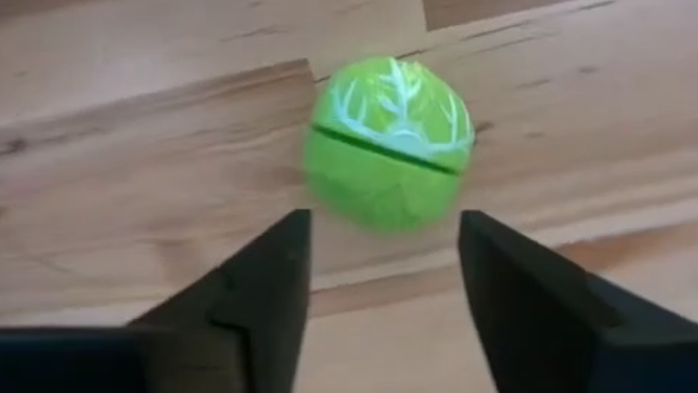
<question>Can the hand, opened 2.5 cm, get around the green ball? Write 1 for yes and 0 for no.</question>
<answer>0</answer>
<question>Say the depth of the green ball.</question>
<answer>about 12.9 cm</answer>
